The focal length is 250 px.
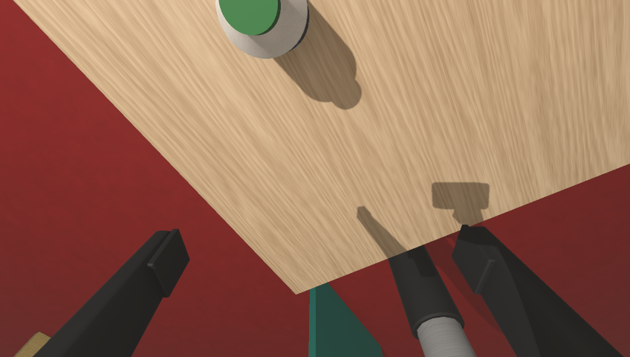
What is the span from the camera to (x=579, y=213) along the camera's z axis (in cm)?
119.4

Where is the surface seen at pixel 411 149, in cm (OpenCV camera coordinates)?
(11.3, -3.4, 29.7)

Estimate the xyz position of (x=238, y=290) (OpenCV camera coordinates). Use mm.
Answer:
(-444, 645, 1462)

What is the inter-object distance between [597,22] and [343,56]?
0.24m

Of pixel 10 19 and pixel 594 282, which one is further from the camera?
pixel 594 282

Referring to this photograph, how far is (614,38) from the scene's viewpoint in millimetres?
241

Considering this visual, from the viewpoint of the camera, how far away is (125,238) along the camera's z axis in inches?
49.99

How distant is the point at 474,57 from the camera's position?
0.819 ft

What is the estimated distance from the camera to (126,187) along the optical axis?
3.694 ft

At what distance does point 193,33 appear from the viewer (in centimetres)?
23.9

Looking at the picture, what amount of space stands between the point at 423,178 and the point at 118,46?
356 mm

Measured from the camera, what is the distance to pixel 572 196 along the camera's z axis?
3.770ft

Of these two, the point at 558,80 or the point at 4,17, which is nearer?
the point at 558,80

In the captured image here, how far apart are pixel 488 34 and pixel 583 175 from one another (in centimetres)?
22.6

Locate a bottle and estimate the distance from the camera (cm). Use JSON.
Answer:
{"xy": [262, 21], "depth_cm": 13.3}

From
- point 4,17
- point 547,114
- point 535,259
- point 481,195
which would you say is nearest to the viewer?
point 547,114

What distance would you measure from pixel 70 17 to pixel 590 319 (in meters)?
2.61

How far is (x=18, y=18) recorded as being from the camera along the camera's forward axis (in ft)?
2.68
